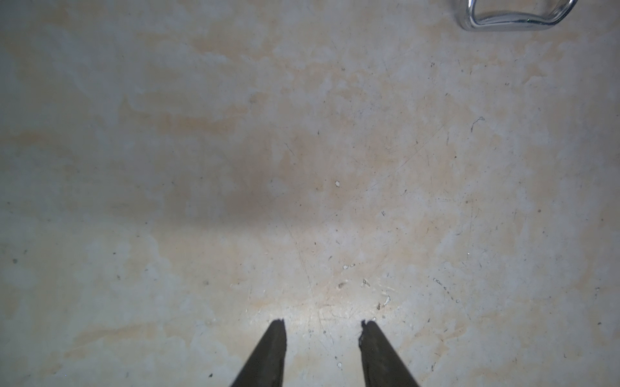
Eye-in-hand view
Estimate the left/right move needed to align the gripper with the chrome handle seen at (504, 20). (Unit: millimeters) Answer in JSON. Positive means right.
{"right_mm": 156}
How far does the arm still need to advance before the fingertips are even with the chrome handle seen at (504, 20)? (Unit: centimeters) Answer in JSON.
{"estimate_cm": 16}
